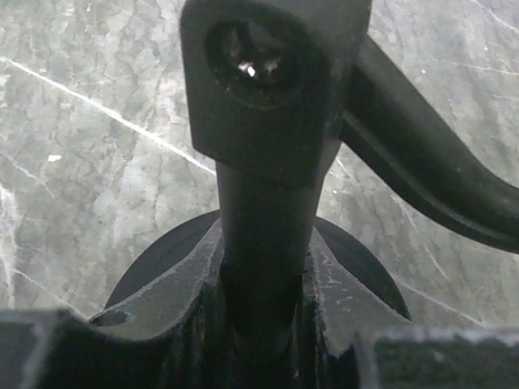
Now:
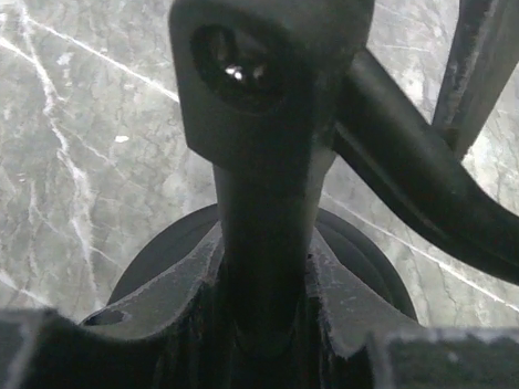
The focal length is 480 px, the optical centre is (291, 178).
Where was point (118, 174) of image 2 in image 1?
[48, 193]
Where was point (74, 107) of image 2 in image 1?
[7, 128]
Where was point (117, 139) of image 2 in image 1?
[50, 159]
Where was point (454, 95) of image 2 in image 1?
moved
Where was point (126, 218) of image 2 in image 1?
[53, 238]
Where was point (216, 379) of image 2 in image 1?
on the gripper
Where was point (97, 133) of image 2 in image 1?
[30, 153]
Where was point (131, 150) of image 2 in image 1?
[63, 169]
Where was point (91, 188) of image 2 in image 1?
[18, 209]
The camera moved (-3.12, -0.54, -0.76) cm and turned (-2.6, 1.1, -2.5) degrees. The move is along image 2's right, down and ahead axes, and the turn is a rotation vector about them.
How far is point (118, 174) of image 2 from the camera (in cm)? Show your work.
Match in image 1: (48, 193)
Lens distortion: small
Corrected for the turn = (48, 193) rotated by (2.6, -1.1, 2.5) degrees = (36, 160)
Disparity in x = 36 − 118 = -82 px
Pixels from centre = 36 − 291 = -255 px
Depth = (focal length × move right − pixels from centre × move ahead) ÷ disparity = (480 × (-3.12) − (-255) × (-0.76)) ÷ (-82) = (-1497.6 − 193.8) ÷ (-82) = -1691.4 ÷ (-82) = 20.6 cm
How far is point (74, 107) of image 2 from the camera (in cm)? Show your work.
Match in image 1: (7, 128)
Lens distortion: small
Corrected for the turn = (7, 128) rotated by (2.6, -1.1, 2.5) degrees = (-4, 92)
Disparity in x = -4 − 74 = -78 px
Pixels from centre = -4 − 291 = -295 px
Depth = (focal length × move right − pixels from centre × move ahead) ÷ disparity = (480 × (-3.12) − (-295) × (-0.76)) ÷ (-78) = (-1497.6 − 224.2) ÷ (-78) = -1721.8 ÷ (-78) = 22.1 cm
